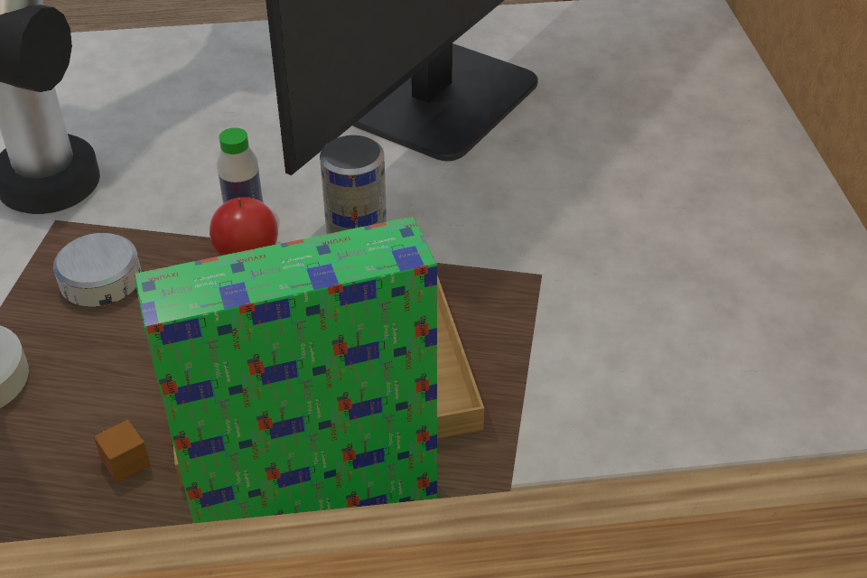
<question>How far from the box near (300, 372) is the can near (97, 269)?
A: 8.5 inches B: 4.3 inches C: 17.1 inches</question>
<answer>C</answer>
<question>Estimate the camera's range to the box near (300, 372).
A: 69.1 inches B: 32.1 inches</question>
<answer>B</answer>
<question>Say the depth of the surface at (338, 125).
A: 220.3 inches B: 104.0 inches C: 49.1 inches</question>
<answer>C</answer>
